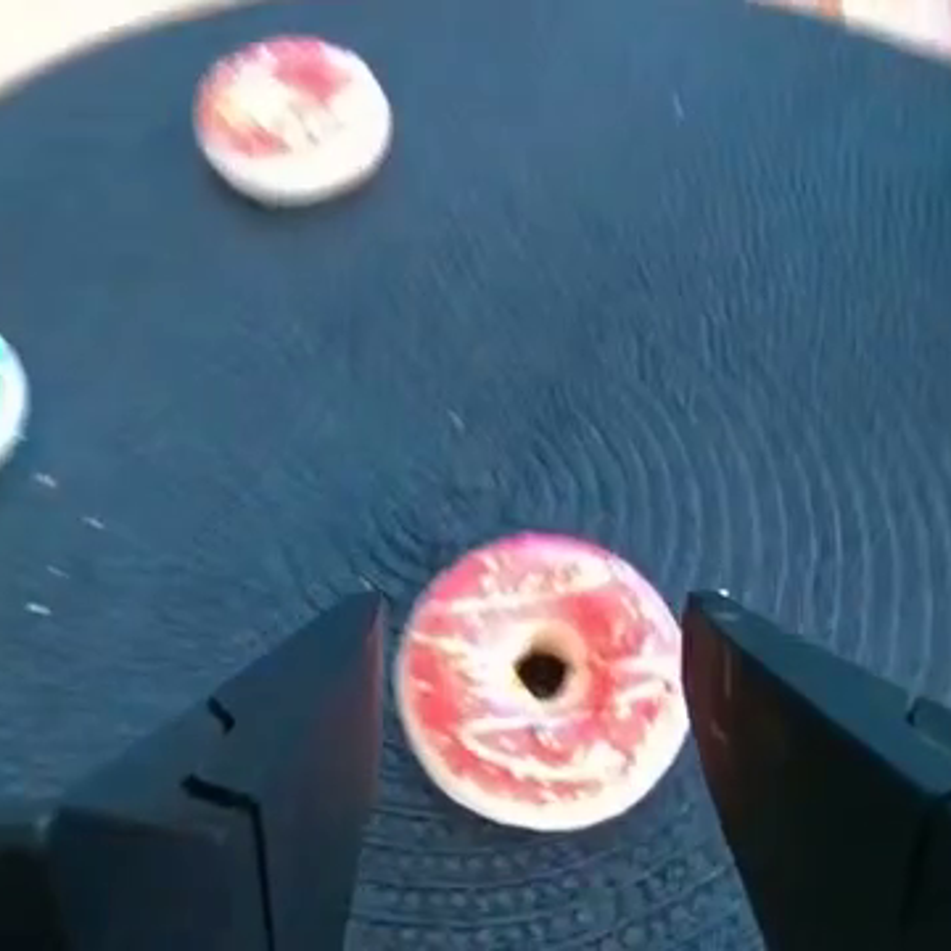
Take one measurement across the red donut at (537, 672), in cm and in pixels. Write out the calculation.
Real size ≈ 4.9 cm
Opposite edges: (527, 534), (553, 831)
Apparent size = √((553 − 527)² + (831 − 534)²) = 298 px
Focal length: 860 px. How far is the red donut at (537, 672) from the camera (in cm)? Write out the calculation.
Depth = focal length × real size / apparent size = 860 × 4.9 / 298 = 14.1 cm
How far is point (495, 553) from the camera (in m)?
0.15
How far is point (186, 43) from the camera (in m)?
0.27
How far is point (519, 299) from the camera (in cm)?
20.6
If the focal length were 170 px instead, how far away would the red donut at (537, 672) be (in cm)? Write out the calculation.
Depth = focal length × real size / apparent size = 170 × 4.9 / 298 = 2.8 cm
